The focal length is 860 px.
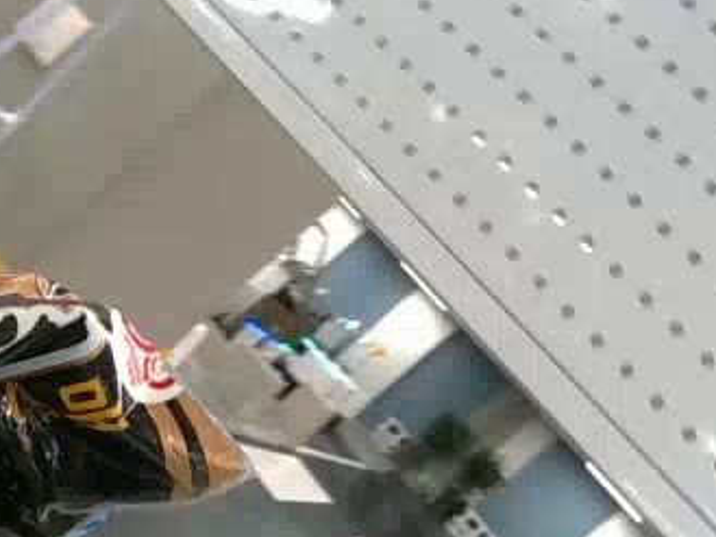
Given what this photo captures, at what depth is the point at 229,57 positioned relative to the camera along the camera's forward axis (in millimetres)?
407

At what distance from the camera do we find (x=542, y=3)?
0.391 metres

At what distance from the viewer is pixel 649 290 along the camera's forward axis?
348 mm

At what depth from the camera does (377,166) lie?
380 millimetres

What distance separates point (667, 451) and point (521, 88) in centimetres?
16.1

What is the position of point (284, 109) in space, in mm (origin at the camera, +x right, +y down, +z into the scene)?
(-34, -72, 394)

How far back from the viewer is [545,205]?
0.364 m

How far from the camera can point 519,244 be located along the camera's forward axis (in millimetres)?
361

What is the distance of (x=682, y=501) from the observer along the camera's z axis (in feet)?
1.059

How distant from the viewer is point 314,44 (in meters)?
0.402

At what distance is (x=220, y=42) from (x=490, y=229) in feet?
0.514

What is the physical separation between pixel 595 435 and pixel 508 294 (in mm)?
65

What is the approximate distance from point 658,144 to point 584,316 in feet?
0.255

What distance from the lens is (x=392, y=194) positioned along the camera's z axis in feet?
1.232

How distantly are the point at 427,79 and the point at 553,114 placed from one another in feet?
0.184

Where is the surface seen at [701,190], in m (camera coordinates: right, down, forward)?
(0.135, -0.030, 0.357)

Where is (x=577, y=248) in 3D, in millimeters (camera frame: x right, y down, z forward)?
(87, -7, 357)
